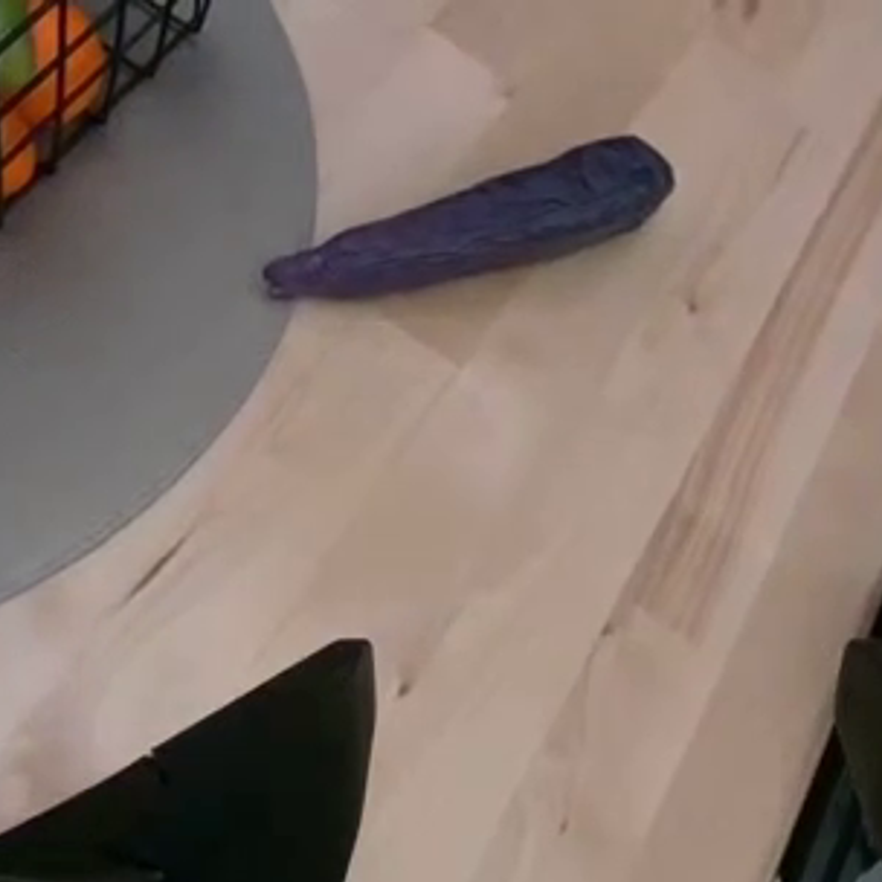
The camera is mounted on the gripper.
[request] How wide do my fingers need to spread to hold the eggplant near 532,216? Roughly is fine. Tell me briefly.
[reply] I'd estimate 1in.
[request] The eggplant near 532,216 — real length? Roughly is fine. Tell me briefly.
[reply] My estimate is 6in.
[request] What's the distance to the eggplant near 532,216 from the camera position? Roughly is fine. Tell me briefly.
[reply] Depth: 14in.
